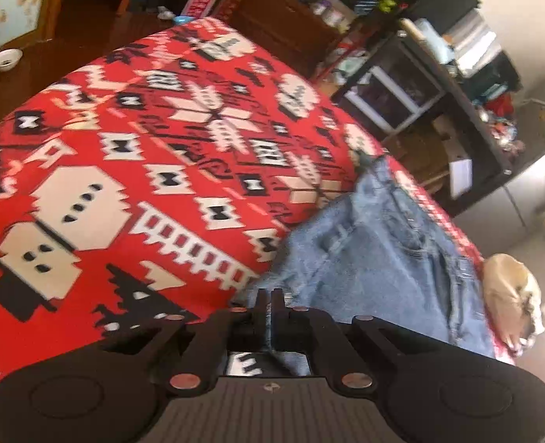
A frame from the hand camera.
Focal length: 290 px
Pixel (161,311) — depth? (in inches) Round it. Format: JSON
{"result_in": 6}
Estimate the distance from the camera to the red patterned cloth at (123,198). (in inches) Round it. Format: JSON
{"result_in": 7}
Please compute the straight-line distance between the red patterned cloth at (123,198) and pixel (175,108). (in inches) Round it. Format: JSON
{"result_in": 4}
